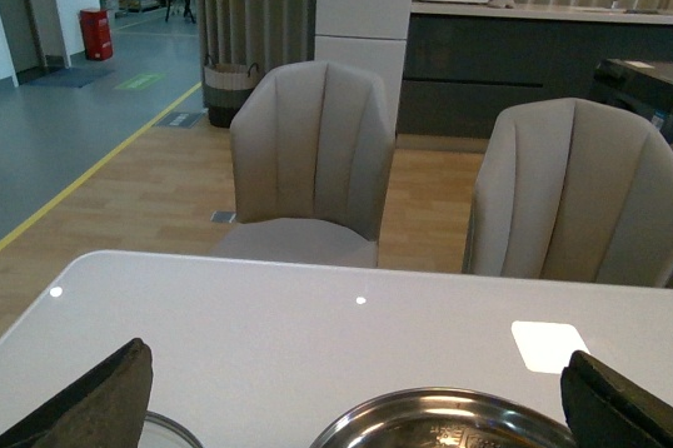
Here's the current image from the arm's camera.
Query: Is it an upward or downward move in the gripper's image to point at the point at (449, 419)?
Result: That's a move down.
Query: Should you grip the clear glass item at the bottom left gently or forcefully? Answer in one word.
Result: Gently
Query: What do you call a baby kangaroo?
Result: A joey
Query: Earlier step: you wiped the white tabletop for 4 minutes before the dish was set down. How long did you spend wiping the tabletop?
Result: I wiped the tabletop for 4 minutes.
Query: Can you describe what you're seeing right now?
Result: A glossy white table with a shiny metal dish and a clear round-rimmed item on it, two padded chairs behind it, and a kitchen-like area in the background.
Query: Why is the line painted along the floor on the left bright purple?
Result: The line on the floor is yellow, not purple.
